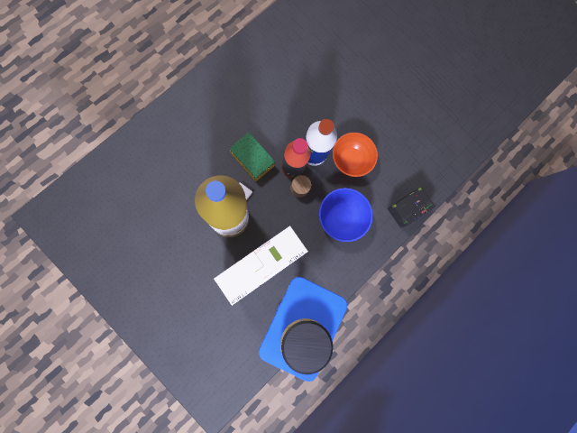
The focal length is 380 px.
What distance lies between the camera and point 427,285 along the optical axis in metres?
1.616

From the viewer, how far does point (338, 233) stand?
0.902m

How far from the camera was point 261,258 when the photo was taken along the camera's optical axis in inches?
27.08

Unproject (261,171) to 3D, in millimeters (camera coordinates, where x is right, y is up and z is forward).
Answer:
(-63, 102, 881)

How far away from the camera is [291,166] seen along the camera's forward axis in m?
0.826

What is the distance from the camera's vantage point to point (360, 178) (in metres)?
0.937

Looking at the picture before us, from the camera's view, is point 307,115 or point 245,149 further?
point 307,115

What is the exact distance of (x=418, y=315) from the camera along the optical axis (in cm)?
147.0

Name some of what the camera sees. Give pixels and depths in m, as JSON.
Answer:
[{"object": "sponge", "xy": [251, 156], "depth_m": 0.885}, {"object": "box", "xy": [261, 265], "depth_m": 0.686}, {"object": "bottle", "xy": [296, 158], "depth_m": 0.792}, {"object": "bowl", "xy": [354, 154], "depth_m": 0.940}]

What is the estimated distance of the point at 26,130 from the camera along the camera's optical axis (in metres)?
1.576

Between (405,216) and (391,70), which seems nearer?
(405,216)

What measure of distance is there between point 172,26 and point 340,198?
4.208ft

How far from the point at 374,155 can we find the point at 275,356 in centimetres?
51.8

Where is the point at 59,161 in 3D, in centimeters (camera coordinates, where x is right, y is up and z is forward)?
(-93.5, 22.7, 156.9)

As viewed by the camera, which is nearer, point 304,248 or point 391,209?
point 304,248

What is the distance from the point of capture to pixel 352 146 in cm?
94.1

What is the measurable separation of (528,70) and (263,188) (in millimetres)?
773

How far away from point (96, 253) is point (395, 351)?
1.040m
